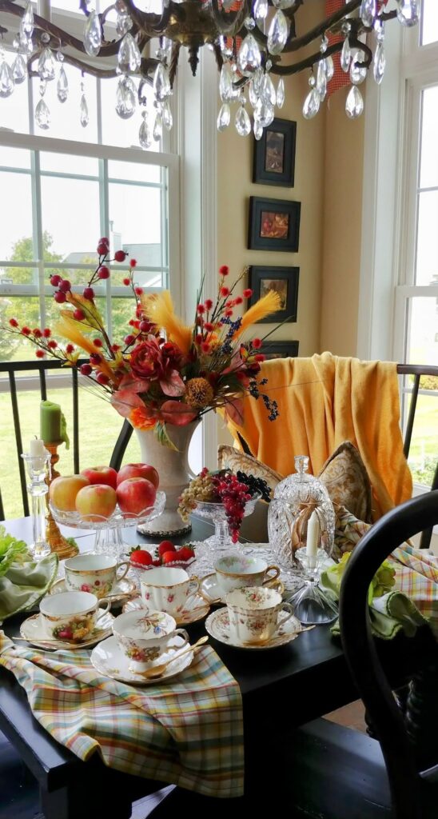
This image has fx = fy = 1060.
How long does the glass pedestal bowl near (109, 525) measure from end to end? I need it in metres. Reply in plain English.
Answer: Estimated 0.22 m.
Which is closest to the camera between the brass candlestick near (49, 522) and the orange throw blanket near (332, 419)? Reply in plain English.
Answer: Pretty sure it's the brass candlestick.
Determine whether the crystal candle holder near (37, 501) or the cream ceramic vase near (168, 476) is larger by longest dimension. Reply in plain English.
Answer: In real life, the cream ceramic vase.
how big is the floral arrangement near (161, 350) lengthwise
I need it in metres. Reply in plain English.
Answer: Around 0.57 m, longest side.
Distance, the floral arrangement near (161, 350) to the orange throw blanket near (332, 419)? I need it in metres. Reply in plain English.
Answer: Roughly 0.92 m.
